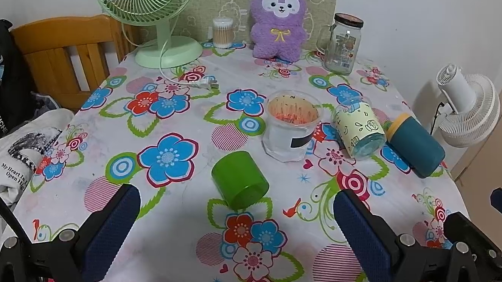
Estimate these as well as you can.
What's the grasp width for the green plastic cup at column 240, row 180? A rough figure will do. Answer in a sentence. Width-wise, the green plastic cup at column 240, row 180 comes in at 0.05 meters.
Distance from the flowered tablecloth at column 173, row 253 to the purple plush toy at column 280, row 17? A rough figure will do. Answer in a sentence. Measured in 3D, the distance from the purple plush toy to the flowered tablecloth is 0.51 meters.
Of the yellow-labelled cup at column 360, row 130 and the cotton swab jar, which one is farther from the camera? Answer in a sentence. Between the cotton swab jar and the yellow-labelled cup at column 360, row 130, the more distant from the lens is the cotton swab jar.
The yellow-labelled cup at column 360, row 130 to the wooden chair at column 59, row 53, how far? A rough figure will do. Answer in a sentence. The distance from the yellow-labelled cup at column 360, row 130 to the wooden chair is 0.91 meters.
